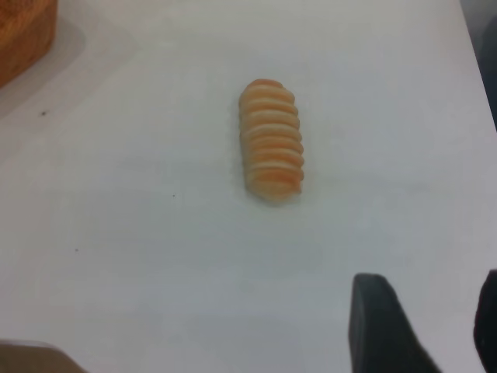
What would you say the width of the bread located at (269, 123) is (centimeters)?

Around 6.1cm across.

